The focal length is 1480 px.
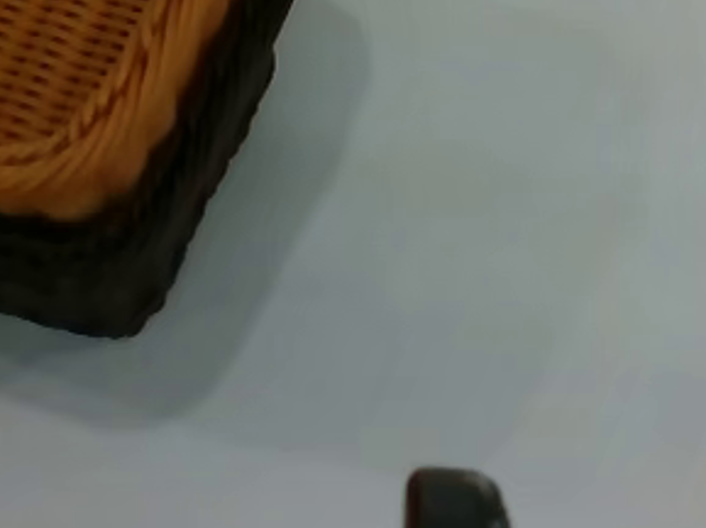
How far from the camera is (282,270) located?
21.38 inches

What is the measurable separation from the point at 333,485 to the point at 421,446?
3.3 centimetres

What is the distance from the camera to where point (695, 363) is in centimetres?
52.0

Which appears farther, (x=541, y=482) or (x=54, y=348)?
(x=54, y=348)

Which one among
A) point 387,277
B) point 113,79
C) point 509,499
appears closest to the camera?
point 509,499

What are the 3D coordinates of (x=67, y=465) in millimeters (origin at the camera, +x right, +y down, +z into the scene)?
(-98, 69, 511)

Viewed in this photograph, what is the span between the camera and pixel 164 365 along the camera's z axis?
1.730ft

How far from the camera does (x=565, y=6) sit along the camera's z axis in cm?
59.4

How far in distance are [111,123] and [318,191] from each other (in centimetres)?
16.8

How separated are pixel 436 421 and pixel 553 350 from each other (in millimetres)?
49

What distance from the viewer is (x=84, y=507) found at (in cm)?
50.4

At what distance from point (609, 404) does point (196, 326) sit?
0.146 m

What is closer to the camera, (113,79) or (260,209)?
(113,79)

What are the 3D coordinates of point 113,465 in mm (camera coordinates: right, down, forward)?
(-82, 69, 510)

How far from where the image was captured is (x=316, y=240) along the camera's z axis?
1.798 feet

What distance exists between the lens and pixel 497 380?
519 millimetres

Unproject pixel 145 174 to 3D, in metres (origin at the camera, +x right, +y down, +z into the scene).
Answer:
(-0.063, -0.027, 0.445)

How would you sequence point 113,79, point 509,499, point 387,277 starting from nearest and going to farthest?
point 509,499 → point 113,79 → point 387,277

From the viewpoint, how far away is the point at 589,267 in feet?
1.768

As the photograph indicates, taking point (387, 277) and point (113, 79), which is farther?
point (387, 277)

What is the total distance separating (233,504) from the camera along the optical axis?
0.502 m

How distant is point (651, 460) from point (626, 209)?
9.6 centimetres

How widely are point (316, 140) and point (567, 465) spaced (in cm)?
15.6
